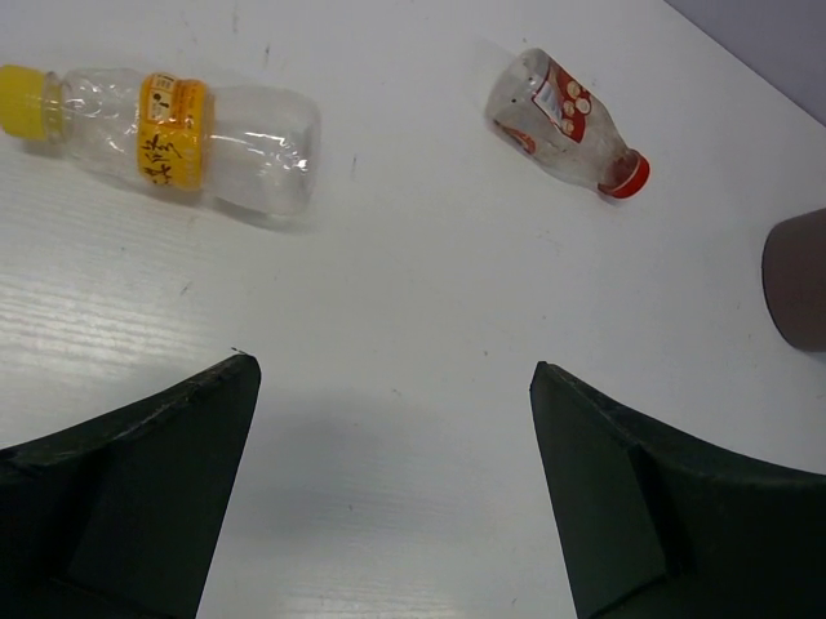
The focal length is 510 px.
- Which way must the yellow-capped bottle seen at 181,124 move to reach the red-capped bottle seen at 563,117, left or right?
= right
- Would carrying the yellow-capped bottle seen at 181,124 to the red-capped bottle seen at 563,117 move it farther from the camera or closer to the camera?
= farther
